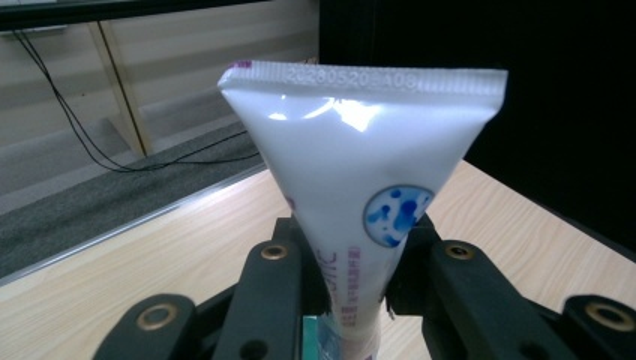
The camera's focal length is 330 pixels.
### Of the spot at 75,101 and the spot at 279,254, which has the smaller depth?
The spot at 279,254.

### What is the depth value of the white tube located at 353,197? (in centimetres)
6.1 cm.

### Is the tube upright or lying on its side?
upright

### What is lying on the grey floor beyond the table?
black cables

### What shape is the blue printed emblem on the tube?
round

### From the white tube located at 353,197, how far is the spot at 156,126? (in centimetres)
181.7 cm.

